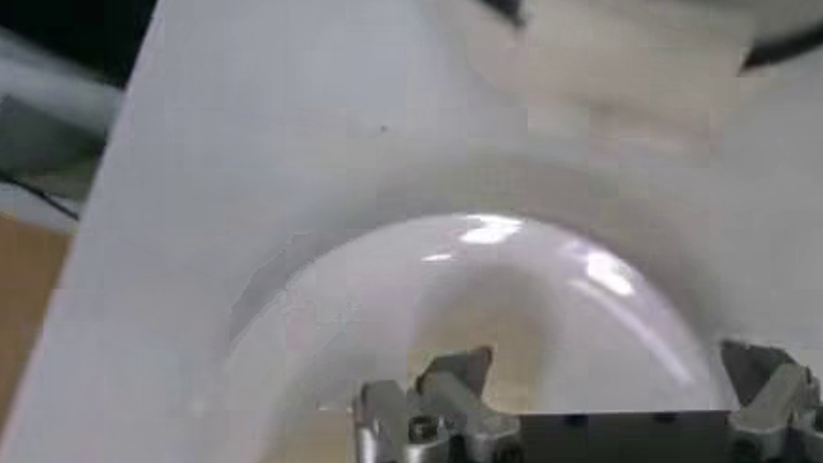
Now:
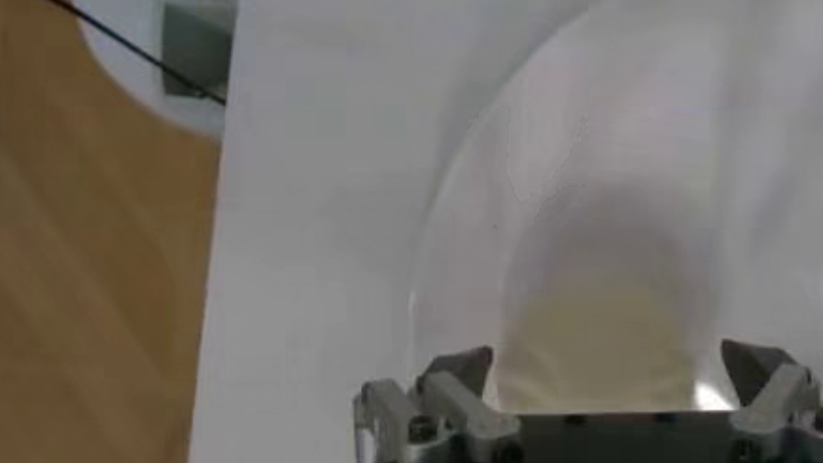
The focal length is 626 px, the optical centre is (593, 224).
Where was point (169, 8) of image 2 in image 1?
[9, 99]
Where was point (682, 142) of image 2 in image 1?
[410, 331]
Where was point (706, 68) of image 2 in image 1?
[430, 285]
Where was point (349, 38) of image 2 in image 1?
[178, 228]
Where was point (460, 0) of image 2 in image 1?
[269, 213]
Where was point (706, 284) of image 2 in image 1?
hidden
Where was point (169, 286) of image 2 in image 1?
out of view
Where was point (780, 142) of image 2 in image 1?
[477, 337]
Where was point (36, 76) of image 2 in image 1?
out of view
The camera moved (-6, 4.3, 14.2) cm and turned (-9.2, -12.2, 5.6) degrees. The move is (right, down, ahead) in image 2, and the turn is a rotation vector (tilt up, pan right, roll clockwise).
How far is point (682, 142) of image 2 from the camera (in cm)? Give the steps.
Match in image 1: (410, 331)
Lens distortion: small
Without the rotation = (410, 331) rotated by (9.2, 12.2, -5.6) degrees = (556, 237)
Disparity in x = 556 - 682 = -126 px
Pixels from centre = 556 - 593 = -37 px
Depth = (focal length * move right - pixels from centre * move ahead) / disparity = (626 * (-6) - (-37) * 14.2) / (-126) = (-3756 - (-525.4)) / (-126) = -3230.6 / (-126) = 25.6 cm
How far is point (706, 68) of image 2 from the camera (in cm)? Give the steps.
Match in image 1: (430, 285)
Lens distortion: small
Without the rotation = (430, 285) rotated by (9.2, 12.2, -5.6) degrees = (569, 192)
Disparity in x = 569 - 706 = -137 px
Pixels from centre = 569 - 593 = -24 px
Depth = (focal length * move right - pixels from centre * move ahead) / disparity = (626 * (-6) - (-24) * 14.2) / (-137) = (-3756 - (-340.8)) / (-137) = -3415.2 / (-137) = 24.9 cm
